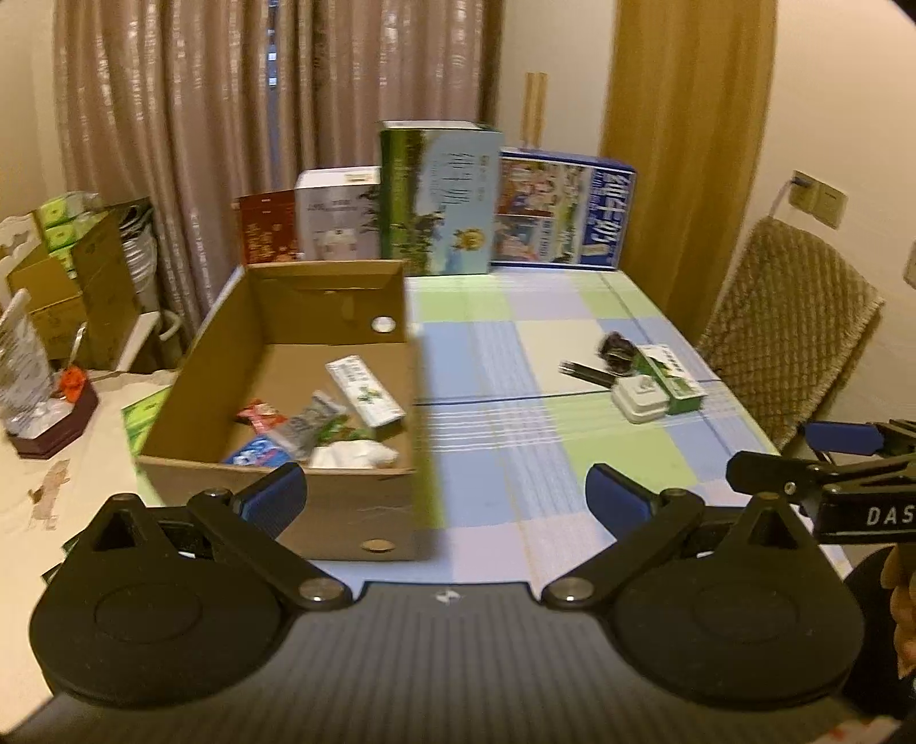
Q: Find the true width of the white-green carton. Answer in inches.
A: 1.8 inches wide.
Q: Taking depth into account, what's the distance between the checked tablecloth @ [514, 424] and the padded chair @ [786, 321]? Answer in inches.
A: Close to 31.1 inches.
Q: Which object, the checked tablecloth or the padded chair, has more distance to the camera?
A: the padded chair
